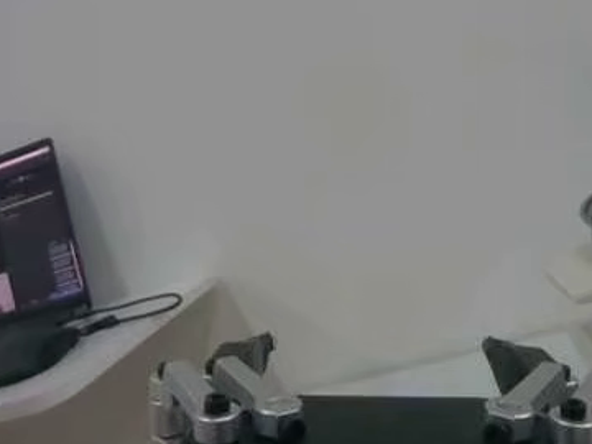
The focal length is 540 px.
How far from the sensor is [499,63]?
2.192 ft

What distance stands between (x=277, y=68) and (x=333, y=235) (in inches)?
9.66

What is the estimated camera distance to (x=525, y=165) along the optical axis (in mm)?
677

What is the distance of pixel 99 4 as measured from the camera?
31.99 inches

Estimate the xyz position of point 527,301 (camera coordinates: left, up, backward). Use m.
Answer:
(-0.312, -0.108, -0.699)

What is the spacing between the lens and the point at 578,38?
2.084 feet

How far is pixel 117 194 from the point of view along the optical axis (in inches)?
33.36

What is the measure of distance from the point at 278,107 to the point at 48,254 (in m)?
0.409

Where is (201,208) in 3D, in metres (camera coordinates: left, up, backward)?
(0.135, 0.021, -0.813)

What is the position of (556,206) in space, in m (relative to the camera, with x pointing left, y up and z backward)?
(-0.341, 0.020, -0.672)

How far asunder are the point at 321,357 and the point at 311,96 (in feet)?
1.226

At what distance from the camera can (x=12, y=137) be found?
34.79 inches

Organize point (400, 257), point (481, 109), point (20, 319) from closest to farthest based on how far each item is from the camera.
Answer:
1. point (481, 109)
2. point (400, 257)
3. point (20, 319)

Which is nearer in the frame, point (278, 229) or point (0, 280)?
point (278, 229)

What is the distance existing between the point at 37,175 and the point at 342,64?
481 mm

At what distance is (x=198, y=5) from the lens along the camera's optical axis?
2.532 ft

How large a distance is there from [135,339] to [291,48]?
42.3 centimetres

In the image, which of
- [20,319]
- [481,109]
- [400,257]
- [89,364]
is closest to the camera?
[89,364]

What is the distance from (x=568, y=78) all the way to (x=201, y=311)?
1.994 ft

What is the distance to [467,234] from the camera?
711 mm

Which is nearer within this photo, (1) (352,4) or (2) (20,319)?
(1) (352,4)

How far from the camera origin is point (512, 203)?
0.688 m

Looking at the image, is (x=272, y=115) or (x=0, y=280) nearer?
(x=272, y=115)
